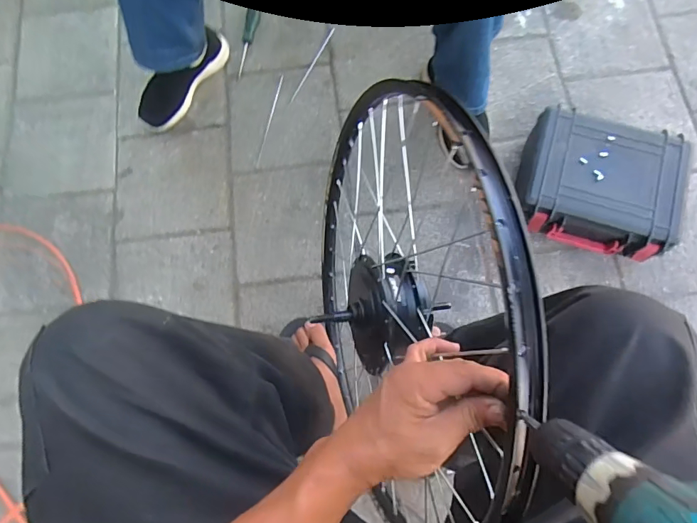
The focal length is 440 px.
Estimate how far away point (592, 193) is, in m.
0.77
